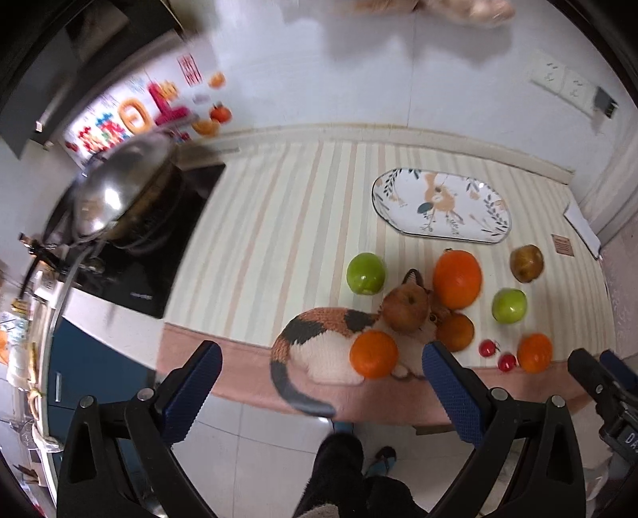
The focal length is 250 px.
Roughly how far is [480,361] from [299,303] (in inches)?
11.07

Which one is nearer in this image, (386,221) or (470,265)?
(470,265)

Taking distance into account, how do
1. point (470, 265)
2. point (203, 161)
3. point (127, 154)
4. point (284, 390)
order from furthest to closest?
point (203, 161)
point (127, 154)
point (284, 390)
point (470, 265)

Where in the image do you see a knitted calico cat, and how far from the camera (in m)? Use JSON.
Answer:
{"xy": [319, 345], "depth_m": 0.320}

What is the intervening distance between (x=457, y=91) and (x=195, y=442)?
5.413 ft

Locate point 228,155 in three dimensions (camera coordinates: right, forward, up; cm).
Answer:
(-24.1, 55.7, 30.0)

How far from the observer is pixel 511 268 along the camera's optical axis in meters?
0.328

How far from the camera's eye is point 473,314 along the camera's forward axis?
12.09 inches

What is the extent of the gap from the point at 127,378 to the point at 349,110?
130.3 centimetres

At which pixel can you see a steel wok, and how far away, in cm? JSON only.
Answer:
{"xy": [120, 191], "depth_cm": 30.8}

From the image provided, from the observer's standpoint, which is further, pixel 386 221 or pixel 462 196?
pixel 462 196

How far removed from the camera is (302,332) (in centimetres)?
33.2

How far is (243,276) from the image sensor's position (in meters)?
0.387

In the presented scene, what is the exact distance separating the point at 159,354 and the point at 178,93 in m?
0.585

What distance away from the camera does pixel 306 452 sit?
858 millimetres

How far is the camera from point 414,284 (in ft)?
0.956

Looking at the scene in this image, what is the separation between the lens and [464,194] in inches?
15.75

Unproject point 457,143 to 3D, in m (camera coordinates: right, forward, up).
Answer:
(0.318, 0.446, 0.295)

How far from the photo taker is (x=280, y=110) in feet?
1.530

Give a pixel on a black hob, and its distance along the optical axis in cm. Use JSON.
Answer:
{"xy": [176, 247], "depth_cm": 43.5}
